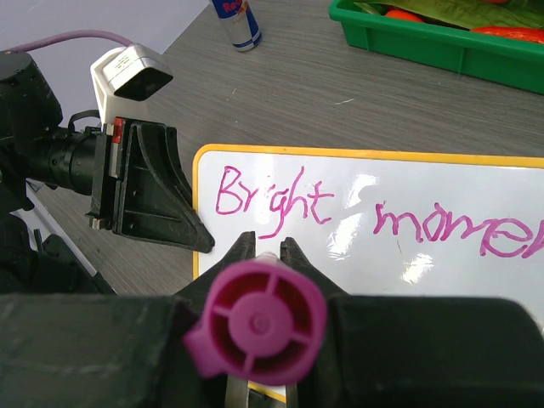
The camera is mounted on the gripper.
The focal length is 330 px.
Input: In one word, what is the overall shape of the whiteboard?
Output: Rectangular
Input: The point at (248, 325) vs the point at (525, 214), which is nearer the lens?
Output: point at (248, 325)
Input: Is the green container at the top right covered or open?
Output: Open at the top
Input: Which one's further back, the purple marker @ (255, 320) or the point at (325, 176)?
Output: point at (325, 176)
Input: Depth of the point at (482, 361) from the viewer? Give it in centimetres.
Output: 3.0
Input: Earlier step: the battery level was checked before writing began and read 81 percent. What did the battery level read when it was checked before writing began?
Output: The battery level read 81 percent.
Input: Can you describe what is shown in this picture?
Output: A gripper holds a purple marker over a whiteboard with handwriting on it, while a second black robot gripper, a drink can and a green container sit around it on a grey table.
